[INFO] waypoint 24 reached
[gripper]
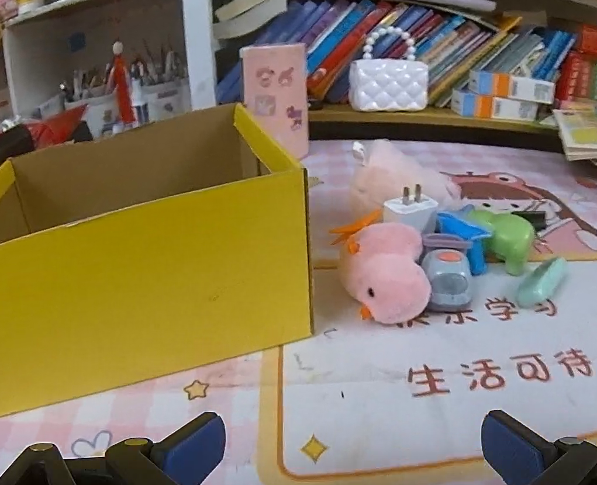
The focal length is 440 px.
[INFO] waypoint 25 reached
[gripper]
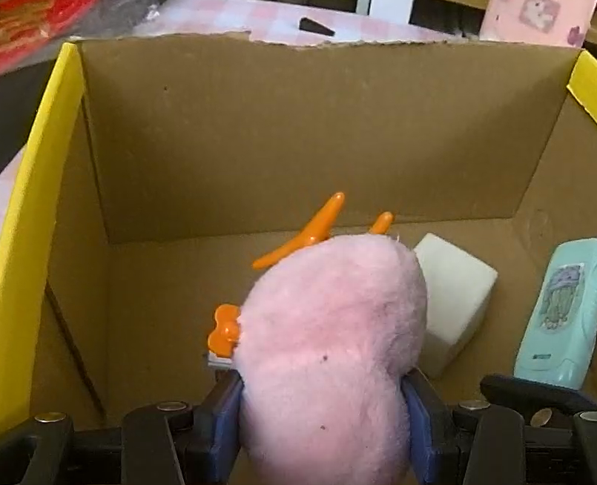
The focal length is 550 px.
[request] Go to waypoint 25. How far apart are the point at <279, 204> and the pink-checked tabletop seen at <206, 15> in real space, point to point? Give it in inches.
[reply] About 11.2 in, straight-line.
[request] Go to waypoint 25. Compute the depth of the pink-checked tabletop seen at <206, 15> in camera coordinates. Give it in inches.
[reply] Maybe 18.7 in.
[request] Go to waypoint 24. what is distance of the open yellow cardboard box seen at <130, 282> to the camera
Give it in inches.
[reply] Roughly 9.0 in.
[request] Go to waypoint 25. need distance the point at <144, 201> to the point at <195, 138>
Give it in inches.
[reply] About 1.7 in.
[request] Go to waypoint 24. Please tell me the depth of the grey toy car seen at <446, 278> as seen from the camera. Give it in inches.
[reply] Maybe 11.2 in.
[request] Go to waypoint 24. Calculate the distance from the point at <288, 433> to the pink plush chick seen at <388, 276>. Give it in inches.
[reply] I get 4.6 in.
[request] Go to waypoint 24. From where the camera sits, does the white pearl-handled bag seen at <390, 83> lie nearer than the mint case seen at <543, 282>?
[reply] no
